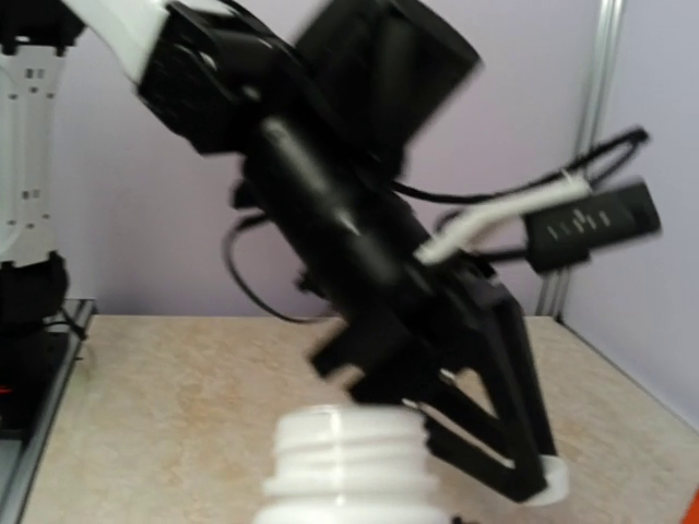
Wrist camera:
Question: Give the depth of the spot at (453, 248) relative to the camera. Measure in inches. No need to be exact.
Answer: The spot at (453, 248) lies at roughly 9 in from the camera.

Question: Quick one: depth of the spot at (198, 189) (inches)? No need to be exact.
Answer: The spot at (198, 189) is at a depth of 29 in.

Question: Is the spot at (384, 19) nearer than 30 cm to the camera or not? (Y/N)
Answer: Y

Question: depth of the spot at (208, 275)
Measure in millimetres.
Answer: The estimated depth of the spot at (208, 275) from the camera is 785 mm.

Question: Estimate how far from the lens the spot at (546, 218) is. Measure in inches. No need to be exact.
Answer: In camera coordinates, the spot at (546, 218) has a depth of 8 in.

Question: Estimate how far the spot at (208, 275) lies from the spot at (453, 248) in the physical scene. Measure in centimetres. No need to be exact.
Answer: Straight-line distance, the spot at (453, 248) to the spot at (208, 275): 61 cm.

